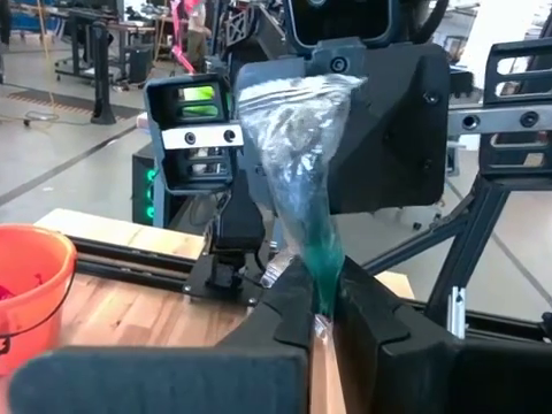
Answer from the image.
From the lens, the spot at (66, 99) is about 177.4 inches away.
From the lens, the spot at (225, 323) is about 23.2 inches away.
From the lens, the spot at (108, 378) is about 1.4 inches away.
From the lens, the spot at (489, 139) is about 6.1 inches away.
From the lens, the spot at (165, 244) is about 29.8 inches away.
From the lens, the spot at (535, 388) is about 1.4 inches away.
